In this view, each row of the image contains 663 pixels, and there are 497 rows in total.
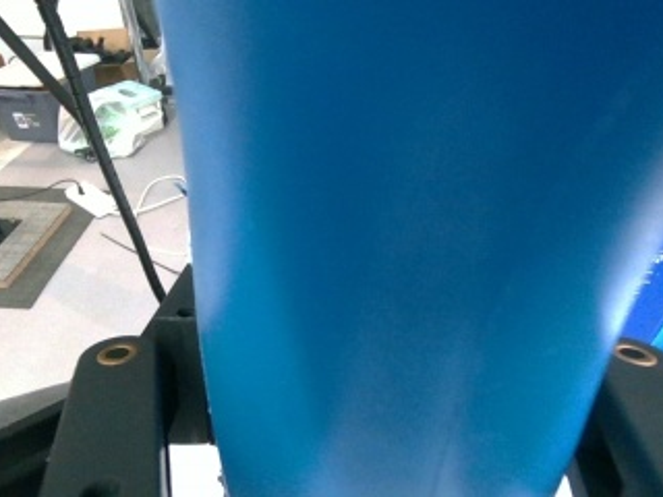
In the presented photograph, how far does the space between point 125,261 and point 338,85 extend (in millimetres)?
1513

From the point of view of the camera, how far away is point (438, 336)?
0.050 m

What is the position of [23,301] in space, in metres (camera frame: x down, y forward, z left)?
(0.153, 1.240, 0.891)

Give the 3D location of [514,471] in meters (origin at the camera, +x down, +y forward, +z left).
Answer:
(0.030, 0.063, -0.025)

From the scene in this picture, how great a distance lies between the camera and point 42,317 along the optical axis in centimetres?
120.1

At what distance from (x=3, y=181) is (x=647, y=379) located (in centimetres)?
218.5

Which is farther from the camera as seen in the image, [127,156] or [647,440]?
[127,156]

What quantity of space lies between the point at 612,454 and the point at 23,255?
5.456 ft

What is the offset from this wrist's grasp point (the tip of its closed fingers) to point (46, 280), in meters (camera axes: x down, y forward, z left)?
(0.092, 1.197, 0.869)

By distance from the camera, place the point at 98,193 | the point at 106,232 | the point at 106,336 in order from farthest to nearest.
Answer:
1. the point at 98,193
2. the point at 106,232
3. the point at 106,336

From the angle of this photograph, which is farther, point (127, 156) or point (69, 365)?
point (127, 156)

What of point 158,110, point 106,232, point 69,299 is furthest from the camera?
point 158,110

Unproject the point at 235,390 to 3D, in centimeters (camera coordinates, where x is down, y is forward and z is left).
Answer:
(2.0, 6.2, 1.3)

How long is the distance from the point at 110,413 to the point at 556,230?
0.061 m

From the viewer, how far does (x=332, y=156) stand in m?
0.041

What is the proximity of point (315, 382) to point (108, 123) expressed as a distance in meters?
2.182

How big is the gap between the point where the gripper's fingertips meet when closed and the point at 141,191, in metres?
1.784

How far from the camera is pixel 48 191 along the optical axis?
1675 millimetres

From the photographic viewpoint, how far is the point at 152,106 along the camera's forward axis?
207.6cm

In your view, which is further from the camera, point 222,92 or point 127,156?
point 127,156

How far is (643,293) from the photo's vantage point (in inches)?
9.48

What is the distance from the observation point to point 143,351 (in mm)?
76

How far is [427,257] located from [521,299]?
0.011 metres

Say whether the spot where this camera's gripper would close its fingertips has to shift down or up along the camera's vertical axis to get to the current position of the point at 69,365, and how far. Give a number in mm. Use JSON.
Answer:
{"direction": "down", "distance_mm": 288}

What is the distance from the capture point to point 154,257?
142.2 centimetres

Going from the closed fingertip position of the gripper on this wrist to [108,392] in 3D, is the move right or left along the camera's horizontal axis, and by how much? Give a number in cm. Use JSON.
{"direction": "left", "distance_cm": 3.5}

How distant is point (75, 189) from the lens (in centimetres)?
168.7
